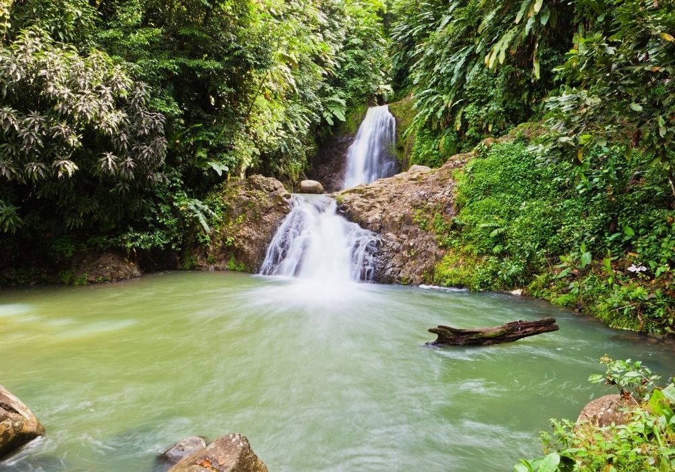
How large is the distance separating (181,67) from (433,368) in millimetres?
10156

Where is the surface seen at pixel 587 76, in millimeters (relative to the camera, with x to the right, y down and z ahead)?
(2957, -1888, 4633)

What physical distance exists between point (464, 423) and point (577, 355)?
2.26 meters

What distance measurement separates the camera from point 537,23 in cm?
856

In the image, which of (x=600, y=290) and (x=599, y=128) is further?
(x=600, y=290)

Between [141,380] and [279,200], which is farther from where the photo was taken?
[279,200]

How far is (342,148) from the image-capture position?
1855 centimetres

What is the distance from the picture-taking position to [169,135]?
1051 centimetres

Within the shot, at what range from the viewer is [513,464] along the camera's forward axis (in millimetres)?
2766

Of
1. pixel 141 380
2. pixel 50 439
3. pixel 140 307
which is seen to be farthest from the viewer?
pixel 140 307

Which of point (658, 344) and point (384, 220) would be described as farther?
point (384, 220)

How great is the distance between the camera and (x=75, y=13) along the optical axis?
8.38 m

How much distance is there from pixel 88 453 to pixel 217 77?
10.4 m

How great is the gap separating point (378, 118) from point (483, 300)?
40.2 feet

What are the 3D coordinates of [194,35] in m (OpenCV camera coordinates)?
(-3.94, -5.52, 10.77)

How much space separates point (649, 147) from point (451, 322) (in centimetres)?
336

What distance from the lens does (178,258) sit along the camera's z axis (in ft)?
36.9

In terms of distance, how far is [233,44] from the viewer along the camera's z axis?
1092 cm

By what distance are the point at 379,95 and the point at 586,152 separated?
47.5 ft

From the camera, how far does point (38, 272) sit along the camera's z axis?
9539mm

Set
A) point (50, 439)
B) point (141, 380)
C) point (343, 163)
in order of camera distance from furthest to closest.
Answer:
point (343, 163) > point (141, 380) > point (50, 439)

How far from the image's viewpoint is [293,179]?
1630 centimetres

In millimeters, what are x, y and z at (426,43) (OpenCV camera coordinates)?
(2908, -6313, 12836)
